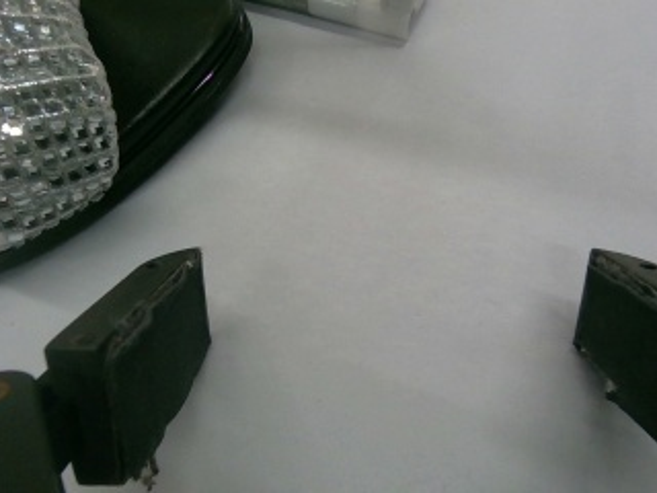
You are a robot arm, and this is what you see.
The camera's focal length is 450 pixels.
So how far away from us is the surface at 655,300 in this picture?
Approximately 6.7 centimeters.

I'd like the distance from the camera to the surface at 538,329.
Approximately 10.4 centimeters.

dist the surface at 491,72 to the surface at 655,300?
Approximately 10.2 centimeters.

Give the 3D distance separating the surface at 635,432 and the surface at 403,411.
Approximately 4.6 centimeters.

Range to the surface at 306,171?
Approximately 12.8 centimeters.

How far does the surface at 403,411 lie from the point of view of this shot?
Approximately 9.6 centimeters.

